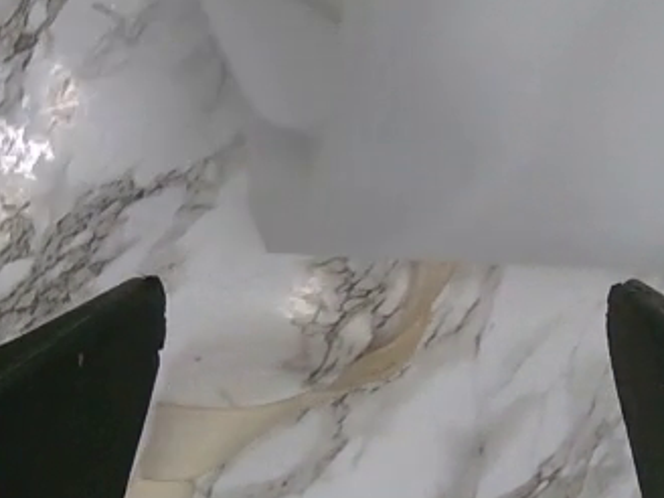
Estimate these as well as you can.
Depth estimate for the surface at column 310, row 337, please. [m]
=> 0.314 metres.
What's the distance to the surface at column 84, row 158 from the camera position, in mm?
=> 277 millimetres.
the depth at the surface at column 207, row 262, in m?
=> 0.297 metres.
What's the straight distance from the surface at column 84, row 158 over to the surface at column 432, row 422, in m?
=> 0.174 metres.
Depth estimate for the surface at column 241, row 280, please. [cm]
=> 30.2 centimetres.
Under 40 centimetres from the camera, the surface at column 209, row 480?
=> Yep.
